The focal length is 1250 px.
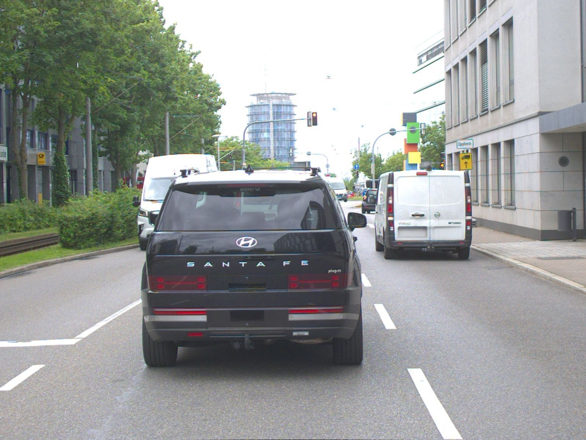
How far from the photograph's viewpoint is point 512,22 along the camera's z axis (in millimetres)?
38545

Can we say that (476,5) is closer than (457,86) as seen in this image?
Yes

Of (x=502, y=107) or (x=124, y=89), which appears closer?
(x=502, y=107)

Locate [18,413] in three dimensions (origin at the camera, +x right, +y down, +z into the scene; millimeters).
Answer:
(-1940, 1360, 8882)

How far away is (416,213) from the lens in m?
26.3

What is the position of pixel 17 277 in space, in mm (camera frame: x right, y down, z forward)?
(-5485, 1143, 25002)

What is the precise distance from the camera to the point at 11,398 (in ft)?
31.6

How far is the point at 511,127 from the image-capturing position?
3910cm

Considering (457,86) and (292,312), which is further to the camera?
(457,86)

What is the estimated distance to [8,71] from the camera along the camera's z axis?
40461 millimetres

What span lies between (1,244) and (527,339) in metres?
28.5

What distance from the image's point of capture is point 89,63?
49.9 meters

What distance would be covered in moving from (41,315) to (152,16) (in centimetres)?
5122

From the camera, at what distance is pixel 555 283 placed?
20.7 metres

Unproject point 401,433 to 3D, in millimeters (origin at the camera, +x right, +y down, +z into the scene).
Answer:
(694, 1355, 8014)

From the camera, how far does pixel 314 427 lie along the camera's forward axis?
8653mm

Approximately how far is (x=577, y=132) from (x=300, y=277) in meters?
21.6

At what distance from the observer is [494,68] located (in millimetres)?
43736

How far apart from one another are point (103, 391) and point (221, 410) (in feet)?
4.49

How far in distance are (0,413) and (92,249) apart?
24.8m

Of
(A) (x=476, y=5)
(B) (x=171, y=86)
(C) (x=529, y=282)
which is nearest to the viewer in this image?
(C) (x=529, y=282)

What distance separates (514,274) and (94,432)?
15823 mm

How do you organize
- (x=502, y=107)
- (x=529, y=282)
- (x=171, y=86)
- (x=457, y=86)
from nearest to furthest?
(x=529, y=282) → (x=502, y=107) → (x=457, y=86) → (x=171, y=86)
